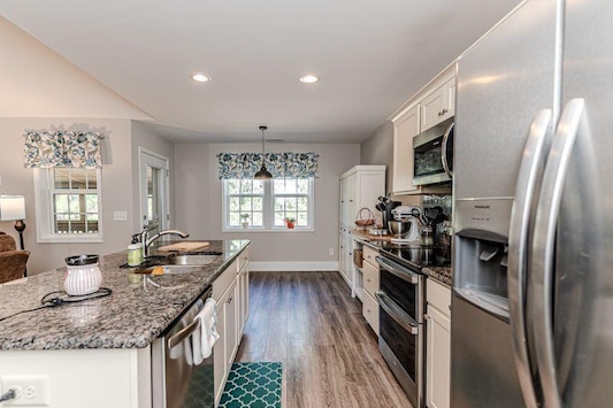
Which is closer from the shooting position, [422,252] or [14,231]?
[422,252]

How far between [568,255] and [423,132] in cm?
181

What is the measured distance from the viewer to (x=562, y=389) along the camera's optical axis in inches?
28.5

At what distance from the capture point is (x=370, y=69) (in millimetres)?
2738

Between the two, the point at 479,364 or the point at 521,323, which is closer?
the point at 521,323

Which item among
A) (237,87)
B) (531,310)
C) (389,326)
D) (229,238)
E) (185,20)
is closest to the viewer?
(531,310)

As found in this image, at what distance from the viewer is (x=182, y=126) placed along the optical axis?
458cm

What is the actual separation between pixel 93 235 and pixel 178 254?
270 cm

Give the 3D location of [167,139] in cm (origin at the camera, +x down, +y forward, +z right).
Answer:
(-113, 539, -247)

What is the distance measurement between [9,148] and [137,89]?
2.72 meters

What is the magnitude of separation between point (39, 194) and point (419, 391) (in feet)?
16.9

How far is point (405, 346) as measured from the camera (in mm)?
2051

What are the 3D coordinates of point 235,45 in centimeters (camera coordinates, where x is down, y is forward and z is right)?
(-115, 229, -53)

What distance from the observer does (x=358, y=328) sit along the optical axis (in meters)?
3.19

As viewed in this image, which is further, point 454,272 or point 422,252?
point 422,252

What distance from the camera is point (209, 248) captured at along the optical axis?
8.58 ft

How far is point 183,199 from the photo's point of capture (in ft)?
19.2

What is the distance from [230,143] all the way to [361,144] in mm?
2473

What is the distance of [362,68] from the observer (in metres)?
2.72

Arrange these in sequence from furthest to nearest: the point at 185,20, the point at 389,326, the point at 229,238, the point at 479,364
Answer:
the point at 229,238
the point at 389,326
the point at 185,20
the point at 479,364

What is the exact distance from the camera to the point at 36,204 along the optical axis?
13.6 feet

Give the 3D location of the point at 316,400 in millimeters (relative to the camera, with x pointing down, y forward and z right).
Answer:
(1309, 2014, 61)

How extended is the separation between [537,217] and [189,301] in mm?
1145
